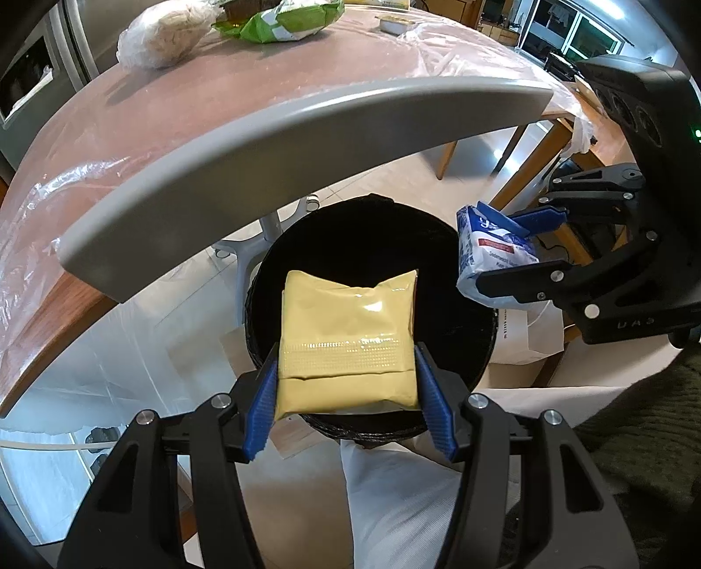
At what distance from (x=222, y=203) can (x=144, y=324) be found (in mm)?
1082

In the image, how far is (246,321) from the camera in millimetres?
215

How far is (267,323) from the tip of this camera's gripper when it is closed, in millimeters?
127

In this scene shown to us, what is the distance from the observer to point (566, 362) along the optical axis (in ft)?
2.389

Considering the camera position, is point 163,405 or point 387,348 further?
point 163,405

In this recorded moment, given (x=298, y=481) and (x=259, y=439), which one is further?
(x=298, y=481)

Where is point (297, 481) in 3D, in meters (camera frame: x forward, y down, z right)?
(0.715, 0.653, -0.167)

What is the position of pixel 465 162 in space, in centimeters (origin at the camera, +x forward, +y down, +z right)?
(129.9, -70.0, 66.3)

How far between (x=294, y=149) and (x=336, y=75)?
0.250 ft

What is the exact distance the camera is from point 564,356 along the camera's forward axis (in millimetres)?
761

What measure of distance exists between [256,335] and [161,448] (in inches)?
6.40

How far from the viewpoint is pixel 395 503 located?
21.0cm

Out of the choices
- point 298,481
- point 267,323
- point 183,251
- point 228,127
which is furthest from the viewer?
point 298,481

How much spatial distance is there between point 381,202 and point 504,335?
737 millimetres

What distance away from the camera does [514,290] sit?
120 millimetres

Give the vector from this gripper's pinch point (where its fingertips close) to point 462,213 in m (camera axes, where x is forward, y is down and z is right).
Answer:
(0.032, -0.083, 0.076)

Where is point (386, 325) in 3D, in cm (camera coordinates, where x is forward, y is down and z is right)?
(9.9, 1.5, 1.4)

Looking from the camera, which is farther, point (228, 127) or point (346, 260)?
point (346, 260)

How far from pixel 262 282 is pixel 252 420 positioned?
180mm

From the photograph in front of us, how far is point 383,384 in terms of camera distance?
90 mm

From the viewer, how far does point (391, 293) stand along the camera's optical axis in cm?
10.8

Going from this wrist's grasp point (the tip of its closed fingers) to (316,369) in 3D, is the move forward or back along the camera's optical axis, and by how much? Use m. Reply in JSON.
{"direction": "back", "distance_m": 0.039}

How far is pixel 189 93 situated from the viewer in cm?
10.3

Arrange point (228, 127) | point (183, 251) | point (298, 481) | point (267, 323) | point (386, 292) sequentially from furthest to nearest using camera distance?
point (298, 481), point (267, 323), point (386, 292), point (183, 251), point (228, 127)

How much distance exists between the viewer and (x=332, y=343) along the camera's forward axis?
95 mm

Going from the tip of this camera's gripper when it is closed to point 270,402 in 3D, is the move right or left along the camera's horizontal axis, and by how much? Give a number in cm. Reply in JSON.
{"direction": "left", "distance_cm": 2.7}

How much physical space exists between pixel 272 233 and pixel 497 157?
4.806 ft
